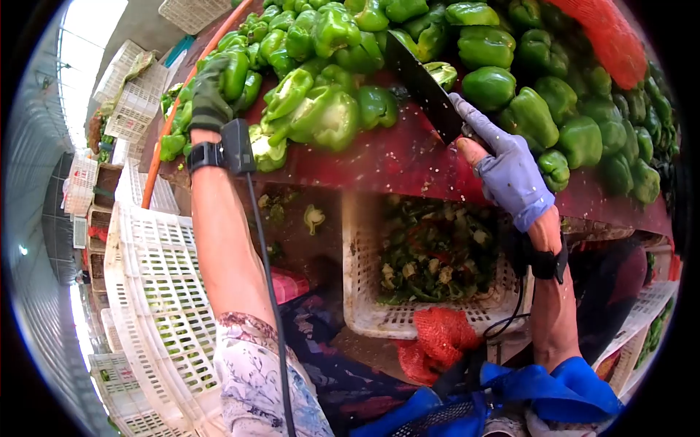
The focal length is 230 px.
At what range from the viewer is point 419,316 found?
338mm

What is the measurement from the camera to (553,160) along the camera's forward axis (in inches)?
7.98

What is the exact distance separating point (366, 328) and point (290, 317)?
0.151 metres

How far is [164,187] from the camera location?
41.44 inches

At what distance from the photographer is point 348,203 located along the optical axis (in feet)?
1.341

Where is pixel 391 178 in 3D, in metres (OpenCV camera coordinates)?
(0.062, -0.038, 0.317)

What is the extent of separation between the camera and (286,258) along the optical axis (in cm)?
75.2

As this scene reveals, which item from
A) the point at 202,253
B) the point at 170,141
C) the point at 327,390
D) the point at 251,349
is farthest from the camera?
the point at 170,141

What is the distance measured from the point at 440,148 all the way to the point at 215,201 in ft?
0.983

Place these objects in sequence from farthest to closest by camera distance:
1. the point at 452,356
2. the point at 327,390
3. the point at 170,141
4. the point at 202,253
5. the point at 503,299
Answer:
1. the point at 170,141
2. the point at 503,299
3. the point at 327,390
4. the point at 452,356
5. the point at 202,253

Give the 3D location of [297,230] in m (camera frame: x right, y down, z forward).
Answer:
(-0.174, 0.089, 0.759)

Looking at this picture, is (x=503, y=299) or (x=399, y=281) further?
(x=399, y=281)

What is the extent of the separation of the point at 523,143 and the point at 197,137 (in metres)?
0.380

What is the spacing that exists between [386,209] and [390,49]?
41.4 centimetres

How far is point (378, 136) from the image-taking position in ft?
1.091

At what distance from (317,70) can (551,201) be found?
1.270 feet

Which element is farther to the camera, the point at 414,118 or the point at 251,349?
the point at 414,118

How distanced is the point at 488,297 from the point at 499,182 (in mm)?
430

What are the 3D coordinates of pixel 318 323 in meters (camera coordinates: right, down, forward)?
(-0.059, 0.238, 0.403)

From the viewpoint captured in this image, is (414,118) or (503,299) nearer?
(414,118)

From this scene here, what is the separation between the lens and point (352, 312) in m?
0.380

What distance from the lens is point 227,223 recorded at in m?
0.214

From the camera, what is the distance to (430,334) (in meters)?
0.301
